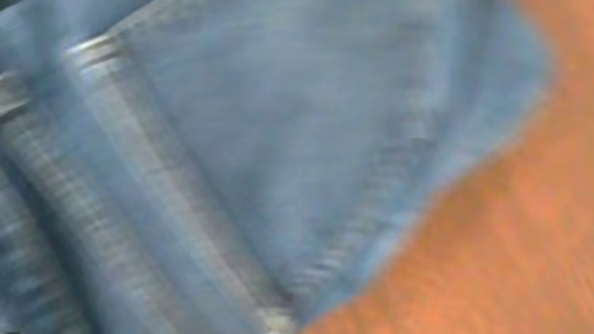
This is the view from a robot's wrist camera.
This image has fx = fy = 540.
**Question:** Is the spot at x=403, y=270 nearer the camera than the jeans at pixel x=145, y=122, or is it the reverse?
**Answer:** the jeans at pixel x=145, y=122

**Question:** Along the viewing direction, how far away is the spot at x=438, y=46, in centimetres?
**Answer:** about 26.7 cm

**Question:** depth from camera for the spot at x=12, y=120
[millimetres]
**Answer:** about 217 mm

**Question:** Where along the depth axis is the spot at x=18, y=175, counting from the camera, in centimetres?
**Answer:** about 22.0 cm

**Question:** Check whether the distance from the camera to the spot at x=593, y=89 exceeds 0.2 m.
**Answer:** yes

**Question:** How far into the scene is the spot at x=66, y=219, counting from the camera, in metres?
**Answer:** about 0.226 m

